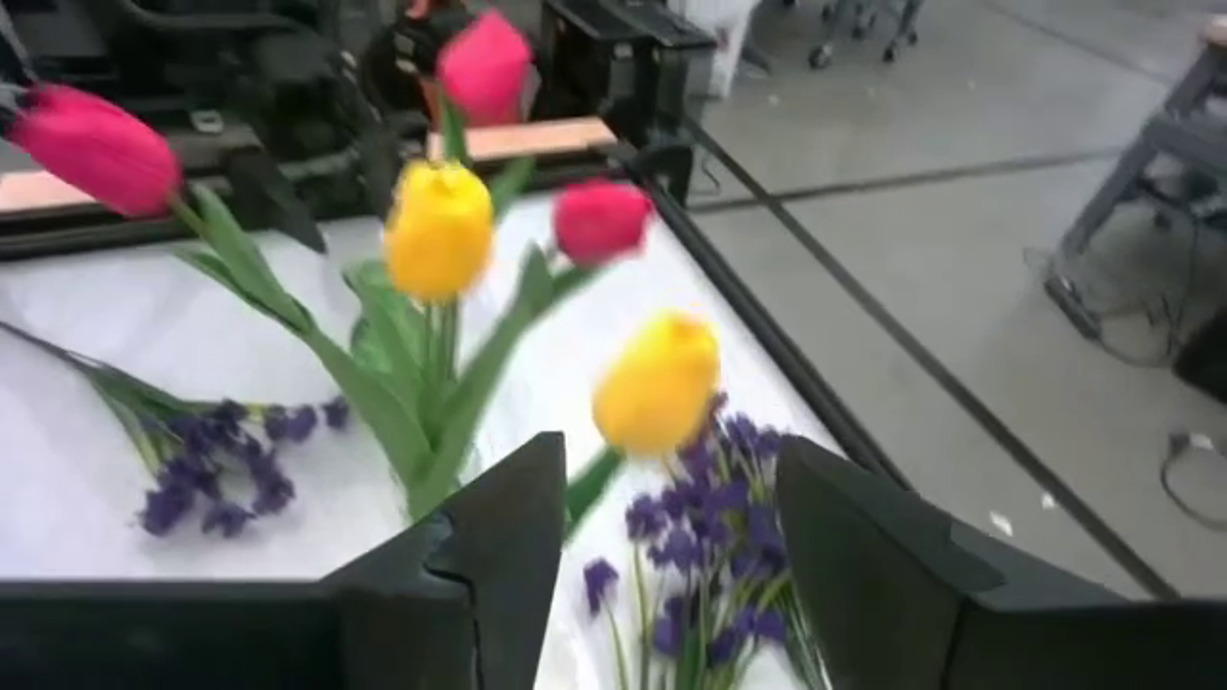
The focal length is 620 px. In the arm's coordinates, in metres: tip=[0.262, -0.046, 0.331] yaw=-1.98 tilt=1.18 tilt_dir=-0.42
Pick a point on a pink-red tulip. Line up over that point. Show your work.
Pink-red tulip: at (96, 146)
Going straight down, the gripper lands: below the image
Offset right in the image ≈ -0.199 m
Offset up in the image ≈ 0.144 m
Image right, in the arm's axes = (cos(yaw), sin(yaw)) = (cos(-1.98), sin(-1.98)) = (-0.398, -0.917)
Image up, in the arm's axes = (-sin(yaw), cos(yaw)) = (0.917, -0.398)
Move = offset right × image right + offset up × image up = -0.199 × (-0.398, -0.917) + 0.144 × (0.917, -0.398) = (0.211, 0.125) m
Goal = tip + move = (0.262, -0.046) + (0.211, 0.125) = (0.473, 0.079) m
Distance to move = √(0.211² + 0.125²) = 0.245 m
Lined up before the move (within 0.02 m)? 0.245 ≥ 0.02, so no
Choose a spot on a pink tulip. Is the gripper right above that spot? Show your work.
Pink tulip: at (487, 54)
Going straight down, the gripper lands: below the image
Offset right in the image ≈ -0.073 m
Offset up in the image ≈ 0.241 m
Image right, in the arm's axes = (cos(yaw), sin(yaw)) = (cos(-1.98), sin(-1.98)) = (-0.398, -0.917)
Image up, in the arm's axes = (-sin(yaw), cos(yaw)) = (0.917, -0.398)
Move = offset right × image right + offset up × image up = -0.073 × (-0.398, -0.917) + 0.241 × (0.917, -0.398) = (0.250, -0.029) m
Goal = tip + move = (0.262, -0.046) + (0.250, -0.029) = (0.512, -0.075) m
Distance to move = √(0.250² + (-0.029)²) = 0.252 m
Lined up (within 0.02 m)? 0.252 ≥ 0.02, so no
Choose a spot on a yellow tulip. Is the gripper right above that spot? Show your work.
Yellow tulip: at (441, 219)
Going straight down, the gripper lands: below the image
Offset right in the image ≈ -0.065 m
Offset up in the image ≈ 0.103 m
Image right, in the arm's axes = (cos(yaw), sin(yaw)) = (cos(-1.98), sin(-1.98)) = (-0.398, -0.917)
Image up, in the arm's axes = (-sin(yaw), cos(yaw)) = (0.917, -0.398)
Move = offset right × image right + offset up × image up = -0.065 × (-0.398, -0.917) + 0.103 × (0.917, -0.398) = (0.120, 0.019) m
Goal = tip + move = (0.262, -0.046) + (0.120, 0.019) = (0.382, -0.027) m
Distance to move = √(0.120² + 0.019²) = 0.121 m
Lined up (within 0.02 m)? 0.121 ≥ 0.02, so no
